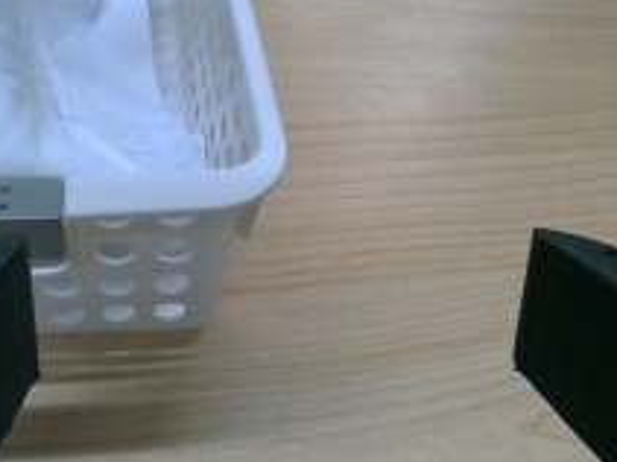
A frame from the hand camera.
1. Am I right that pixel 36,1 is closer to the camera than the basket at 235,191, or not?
no
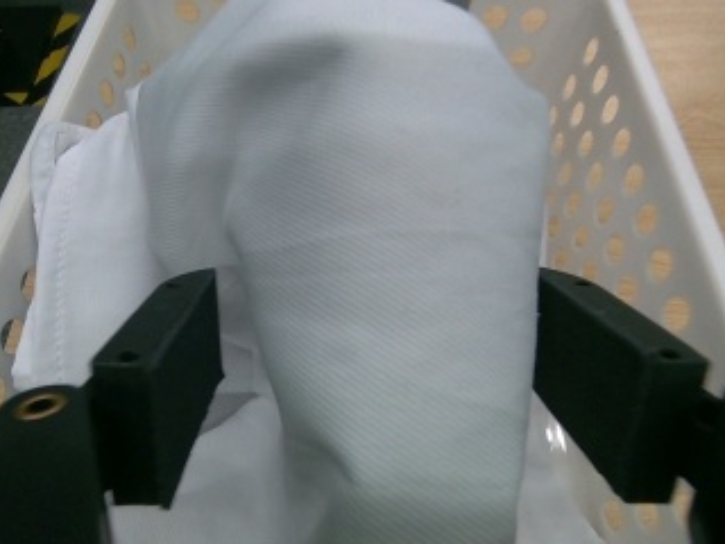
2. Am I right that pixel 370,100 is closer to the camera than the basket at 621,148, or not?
yes
